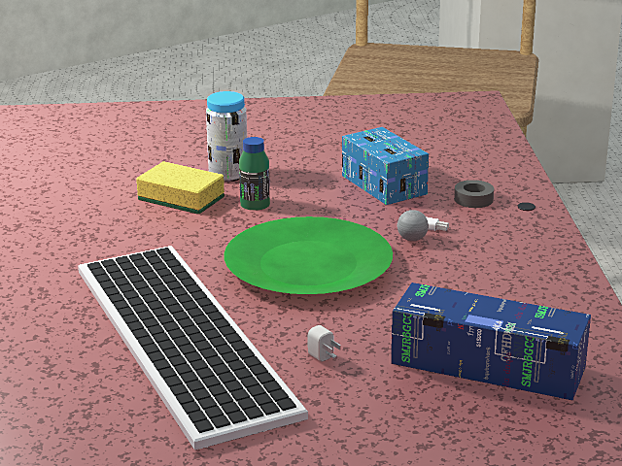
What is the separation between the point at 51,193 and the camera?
1.93 m

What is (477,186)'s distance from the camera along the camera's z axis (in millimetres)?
1910

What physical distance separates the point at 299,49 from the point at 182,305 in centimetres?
293.5

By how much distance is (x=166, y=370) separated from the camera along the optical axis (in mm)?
1461

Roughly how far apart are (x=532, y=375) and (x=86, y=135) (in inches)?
38.72

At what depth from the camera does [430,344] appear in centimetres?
147.0

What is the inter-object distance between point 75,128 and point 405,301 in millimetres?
877

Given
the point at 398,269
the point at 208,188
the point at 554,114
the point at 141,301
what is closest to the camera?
the point at 141,301

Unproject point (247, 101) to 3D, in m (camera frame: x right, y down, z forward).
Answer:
(-0.111, -0.230, 2.273)

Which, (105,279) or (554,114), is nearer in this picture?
(105,279)

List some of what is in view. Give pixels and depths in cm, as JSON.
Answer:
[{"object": "box", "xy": [491, 340], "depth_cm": 143.8}, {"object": "bottle", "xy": [254, 175], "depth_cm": 185.0}]

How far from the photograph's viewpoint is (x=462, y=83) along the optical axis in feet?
9.16

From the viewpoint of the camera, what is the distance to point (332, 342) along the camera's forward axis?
1498mm

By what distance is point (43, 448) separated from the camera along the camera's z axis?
1.36 metres

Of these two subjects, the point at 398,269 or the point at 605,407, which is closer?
the point at 605,407

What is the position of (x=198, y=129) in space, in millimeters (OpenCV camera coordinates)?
(-186, -172, 2156)

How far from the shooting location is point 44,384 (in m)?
1.47

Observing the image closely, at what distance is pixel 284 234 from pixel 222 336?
0.938 ft
